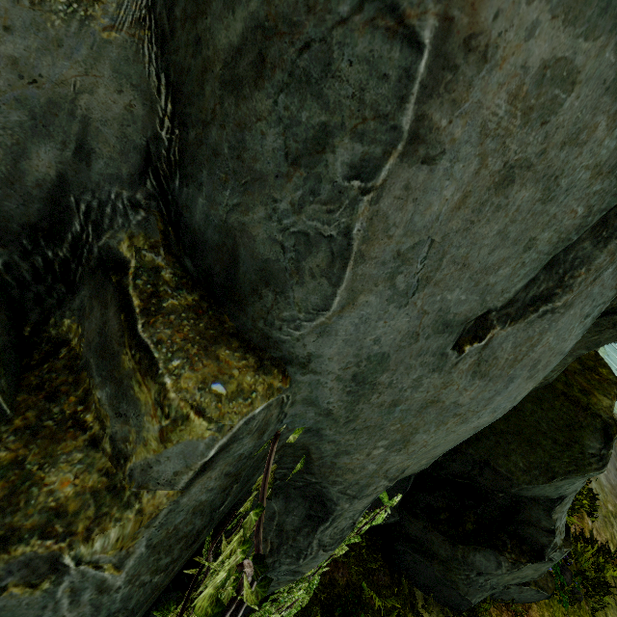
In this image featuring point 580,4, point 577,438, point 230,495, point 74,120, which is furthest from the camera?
point 577,438

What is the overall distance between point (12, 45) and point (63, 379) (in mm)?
1263

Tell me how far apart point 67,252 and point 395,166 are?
1.38m

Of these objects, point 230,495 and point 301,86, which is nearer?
point 301,86

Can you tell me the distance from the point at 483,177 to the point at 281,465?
2232 millimetres

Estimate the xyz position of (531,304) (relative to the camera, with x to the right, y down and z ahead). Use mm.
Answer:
(1337, -26, 1848)

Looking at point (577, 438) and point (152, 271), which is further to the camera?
point (577, 438)

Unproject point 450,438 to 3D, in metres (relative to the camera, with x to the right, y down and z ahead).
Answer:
(1.19, 1.08, 2.57)

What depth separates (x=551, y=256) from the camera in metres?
1.67

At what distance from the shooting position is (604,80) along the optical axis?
1055 mm

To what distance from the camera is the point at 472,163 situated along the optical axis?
1092 mm

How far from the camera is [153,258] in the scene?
56.6 inches

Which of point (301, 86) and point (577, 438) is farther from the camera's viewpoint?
point (577, 438)

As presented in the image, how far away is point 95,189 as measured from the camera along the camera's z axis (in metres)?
1.29

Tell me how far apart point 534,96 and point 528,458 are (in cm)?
415

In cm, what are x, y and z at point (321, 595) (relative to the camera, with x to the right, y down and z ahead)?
(21, 470, 505)

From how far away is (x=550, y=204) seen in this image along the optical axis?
138cm

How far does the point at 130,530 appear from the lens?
1.10 m

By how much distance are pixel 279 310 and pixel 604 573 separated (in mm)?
9468

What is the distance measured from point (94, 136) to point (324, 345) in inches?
50.2

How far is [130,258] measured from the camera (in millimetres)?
1373

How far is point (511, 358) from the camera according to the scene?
6.68 ft

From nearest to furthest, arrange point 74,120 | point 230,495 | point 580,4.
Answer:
point 580,4
point 74,120
point 230,495
